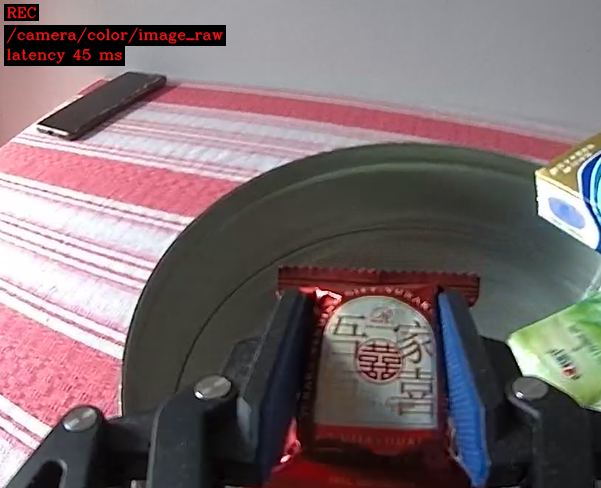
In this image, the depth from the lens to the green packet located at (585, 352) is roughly 14.9 cm.
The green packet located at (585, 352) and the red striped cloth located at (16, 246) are 31.6 cm apart.
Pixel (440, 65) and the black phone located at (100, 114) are 32.0 cm apart.
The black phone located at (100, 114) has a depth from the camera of 37.8 cm.
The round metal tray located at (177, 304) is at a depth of 16.3 cm.
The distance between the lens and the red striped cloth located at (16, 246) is 25.2 cm.
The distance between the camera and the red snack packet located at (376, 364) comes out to 9.6 cm.
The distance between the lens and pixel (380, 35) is 37.5 cm.
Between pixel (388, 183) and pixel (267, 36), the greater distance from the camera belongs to pixel (267, 36).
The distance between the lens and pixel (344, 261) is 21.8 cm.
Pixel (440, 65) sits 37.8 cm from the camera.
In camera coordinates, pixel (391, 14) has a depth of 35.9 cm.
